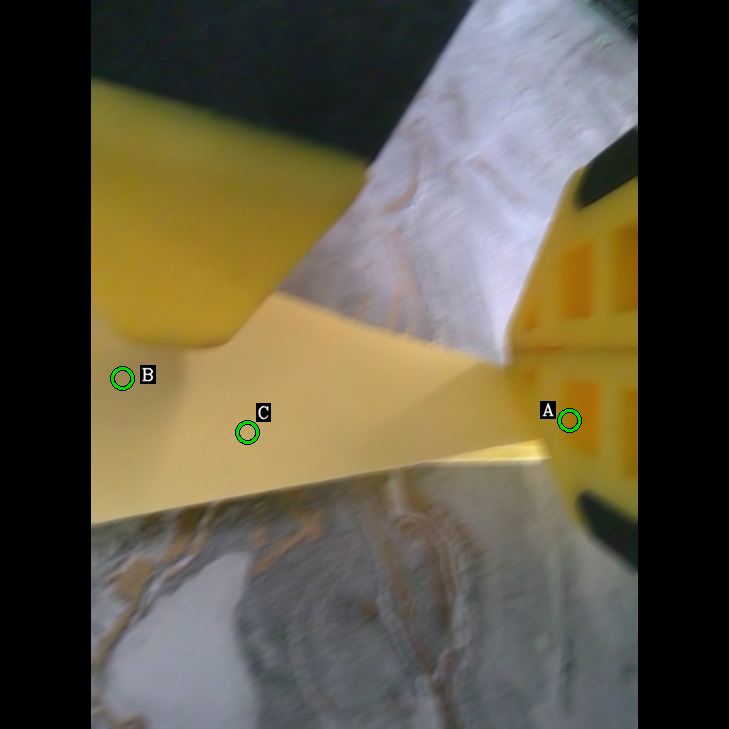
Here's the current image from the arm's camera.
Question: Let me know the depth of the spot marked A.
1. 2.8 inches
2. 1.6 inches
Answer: 1

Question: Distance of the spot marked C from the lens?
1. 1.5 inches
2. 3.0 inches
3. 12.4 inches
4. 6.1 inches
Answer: 2

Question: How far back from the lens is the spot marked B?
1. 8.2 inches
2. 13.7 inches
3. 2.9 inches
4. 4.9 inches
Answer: 3

